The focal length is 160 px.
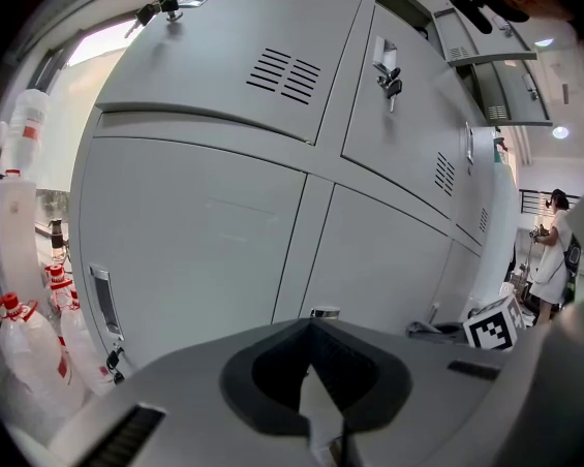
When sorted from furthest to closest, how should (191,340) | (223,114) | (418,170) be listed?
(418,170) > (191,340) > (223,114)

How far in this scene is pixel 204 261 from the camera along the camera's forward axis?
0.464 ft

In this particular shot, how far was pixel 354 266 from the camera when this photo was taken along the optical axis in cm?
17.7

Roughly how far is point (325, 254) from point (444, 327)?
1.004 feet

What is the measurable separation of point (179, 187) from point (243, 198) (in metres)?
0.062

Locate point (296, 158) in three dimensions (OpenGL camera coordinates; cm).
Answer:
(0.3, 7.3, -14.5)

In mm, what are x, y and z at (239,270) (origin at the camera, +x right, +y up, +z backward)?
(-53, -36, -150)

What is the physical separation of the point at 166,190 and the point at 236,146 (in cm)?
7.6

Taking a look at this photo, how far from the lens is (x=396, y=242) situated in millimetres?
186

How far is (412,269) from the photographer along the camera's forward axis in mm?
203

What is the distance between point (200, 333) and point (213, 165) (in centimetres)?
18.1

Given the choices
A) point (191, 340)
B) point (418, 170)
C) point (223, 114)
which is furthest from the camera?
point (418, 170)

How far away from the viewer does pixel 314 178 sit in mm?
152

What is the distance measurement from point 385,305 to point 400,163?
0.210m

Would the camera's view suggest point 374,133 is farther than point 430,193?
No

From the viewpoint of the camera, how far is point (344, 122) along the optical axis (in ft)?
0.486

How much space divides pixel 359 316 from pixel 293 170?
210 millimetres

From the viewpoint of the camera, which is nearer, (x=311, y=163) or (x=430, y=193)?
(x=311, y=163)

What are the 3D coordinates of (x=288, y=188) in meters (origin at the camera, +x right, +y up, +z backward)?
(-0.003, 0.043, -0.148)

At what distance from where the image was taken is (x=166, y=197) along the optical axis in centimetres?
12.6

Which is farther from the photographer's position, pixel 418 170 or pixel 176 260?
pixel 418 170

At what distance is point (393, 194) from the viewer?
17.4 centimetres

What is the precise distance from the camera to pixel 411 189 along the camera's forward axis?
180mm
